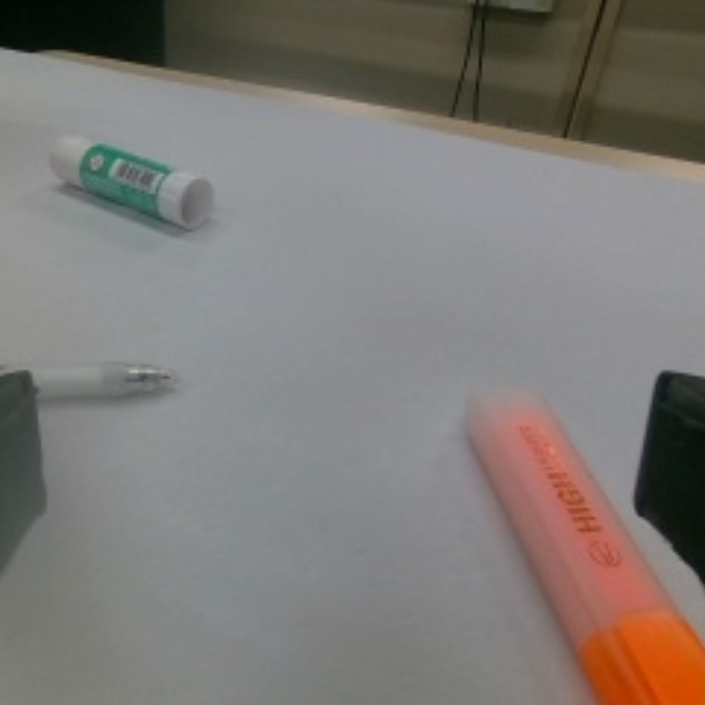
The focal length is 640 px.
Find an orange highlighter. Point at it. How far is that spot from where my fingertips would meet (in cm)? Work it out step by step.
Where the fingertips would meet: pixel (331, 388), depth ≈ 11.2 cm
Orange highlighter: pixel (647, 662), depth ≈ 12.7 cm
Ahead = object depth - fingertip depth = 12.7 - 11.2 = 1.5 cm
Right of the fingertips ≈ 6.5 cm
Down from the fingertips ≈ 5.6 cm
Straight-line distance = sqrt(ahead^2 + right^2 + down^2) = sqrt(1.5^2 + 6.5^2 + 5.6^2) = 8.7 cm
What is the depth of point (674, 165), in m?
0.437
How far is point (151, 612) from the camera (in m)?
0.150
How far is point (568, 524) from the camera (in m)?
0.155
